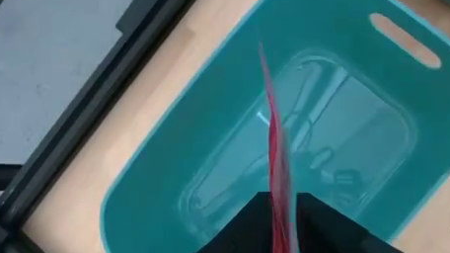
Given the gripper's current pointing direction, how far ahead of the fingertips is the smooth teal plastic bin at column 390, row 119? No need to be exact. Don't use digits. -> one hundred thirty-one millimetres
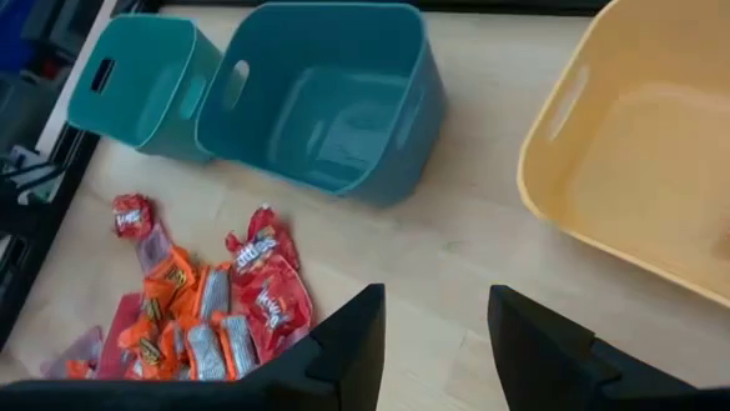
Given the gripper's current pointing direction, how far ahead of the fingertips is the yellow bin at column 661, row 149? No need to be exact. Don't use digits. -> one hundred sixty-four millimetres
